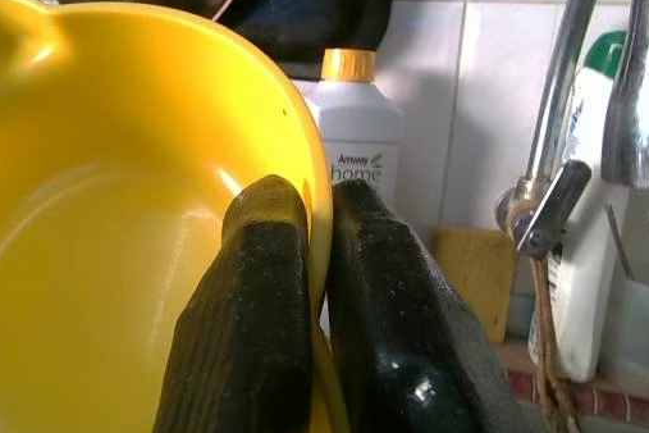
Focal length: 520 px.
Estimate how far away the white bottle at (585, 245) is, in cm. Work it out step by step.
Real size ≈ 24.1 cm
Edges: (568, 377), (614, 32)
Size in the image = √((614 - 568)² + (377 - 32)²) = 348 px
Distance = focal length × real size / size in the image = 520 × 24.1 / 348 = 36.0 cm
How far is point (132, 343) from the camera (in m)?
0.135
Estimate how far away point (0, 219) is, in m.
0.154
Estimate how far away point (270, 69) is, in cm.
10.3
